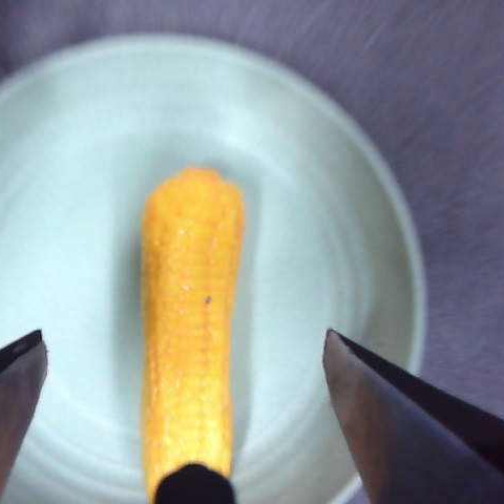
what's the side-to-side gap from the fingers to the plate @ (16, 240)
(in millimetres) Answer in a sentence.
Relative to the jaws, the side-to-side position of the plate is 73 mm to the left.
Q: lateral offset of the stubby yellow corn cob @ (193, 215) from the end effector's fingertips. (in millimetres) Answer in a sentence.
The left/right gap between the gripper fingers and the stubby yellow corn cob measures 3 mm to the right.
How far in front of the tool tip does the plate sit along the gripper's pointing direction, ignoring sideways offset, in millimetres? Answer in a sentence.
The fingertips would draw even with the plate after a forward move of 76 mm.
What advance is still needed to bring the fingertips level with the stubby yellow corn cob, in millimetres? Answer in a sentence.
To be level with the stubby yellow corn cob, the gripper must still advance 49 mm.
